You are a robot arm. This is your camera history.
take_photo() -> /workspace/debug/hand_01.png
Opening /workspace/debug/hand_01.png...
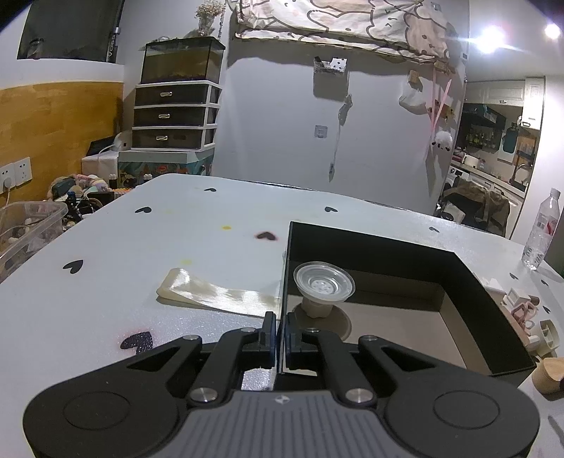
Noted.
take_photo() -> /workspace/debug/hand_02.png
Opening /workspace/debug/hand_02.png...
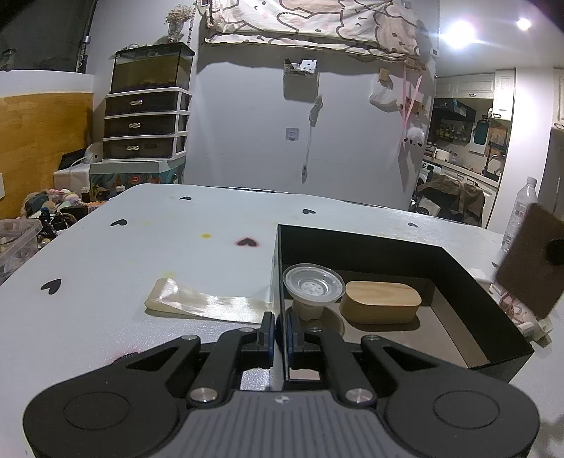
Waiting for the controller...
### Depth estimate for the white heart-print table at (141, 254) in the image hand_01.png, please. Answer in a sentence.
The white heart-print table at (141, 254) in the image hand_01.png sits 29 cm from the camera.

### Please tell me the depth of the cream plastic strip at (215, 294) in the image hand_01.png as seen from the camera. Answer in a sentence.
The distance between the lens and the cream plastic strip at (215, 294) in the image hand_01.png is 24 cm.

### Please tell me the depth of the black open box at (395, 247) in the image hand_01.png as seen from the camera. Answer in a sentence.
The distance from the camera to the black open box at (395, 247) in the image hand_01.png comes out to 26 cm.

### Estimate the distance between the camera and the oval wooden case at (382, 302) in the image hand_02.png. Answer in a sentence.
The camera depth at the oval wooden case at (382, 302) in the image hand_02.png is 23 cm.

